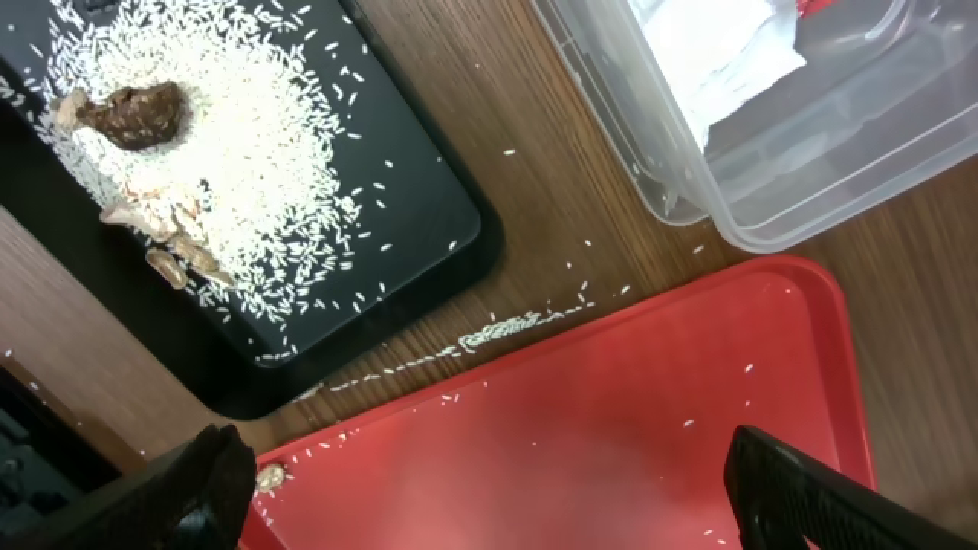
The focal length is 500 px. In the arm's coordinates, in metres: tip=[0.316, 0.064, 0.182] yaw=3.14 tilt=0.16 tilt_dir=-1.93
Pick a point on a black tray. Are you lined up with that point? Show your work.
Black tray: pixel (443, 213)
Where the gripper would land: (470, 233)
Error right in the image ≈ -0.015 m
Error up in the image ≈ 0.012 m
Image right, in the arm's axes = (cos(yaw), sin(yaw)) = (cos(3.14), sin(3.14)) = (-1.000, 0.002)
Image up, in the arm's axes = (-sin(yaw), cos(yaw)) = (-0.002, -1.000)
Move = error right * image right + error up * image up = -0.015 * (-1.000, 0.002) + 0.012 * (-0.002, -1.000) = (0.015, -0.012) m
Target = tip + move = (0.316, 0.064) + (0.015, -0.012) = (0.331, 0.052) m
Distance to move = sqrt(0.015^2 + (-0.012)^2) = 0.019 m
Lined up (within 0.02 m)? 0.019 < 0.02, so yes
